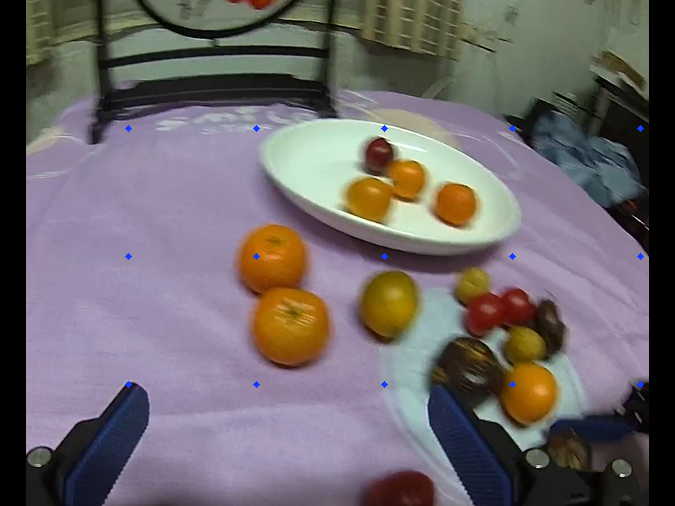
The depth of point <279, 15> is 15.6in.
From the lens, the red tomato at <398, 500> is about 4.4in away.
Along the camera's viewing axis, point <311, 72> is 42.0in out.
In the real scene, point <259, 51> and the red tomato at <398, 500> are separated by 21.3in, point to point.
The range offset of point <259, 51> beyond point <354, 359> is 10.1in.
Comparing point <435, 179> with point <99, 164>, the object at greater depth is point <435, 179>.
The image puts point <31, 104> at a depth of 29.9in.
